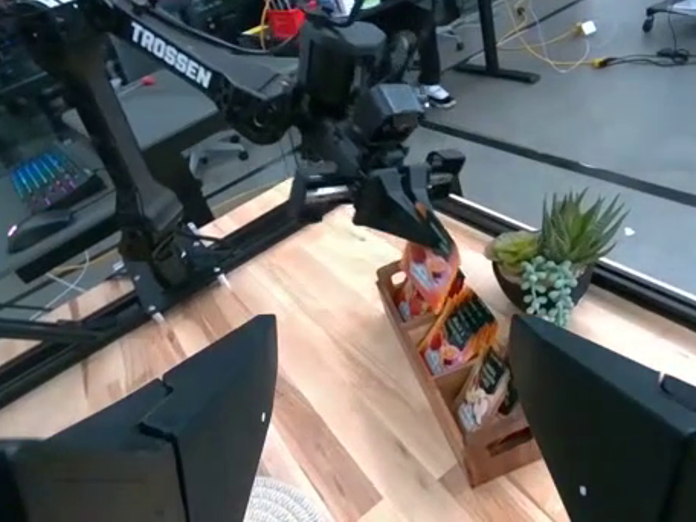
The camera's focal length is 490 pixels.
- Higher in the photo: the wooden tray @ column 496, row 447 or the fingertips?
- the fingertips
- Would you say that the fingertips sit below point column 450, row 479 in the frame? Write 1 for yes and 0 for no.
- 0
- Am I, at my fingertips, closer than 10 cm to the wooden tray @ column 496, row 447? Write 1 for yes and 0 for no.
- 0
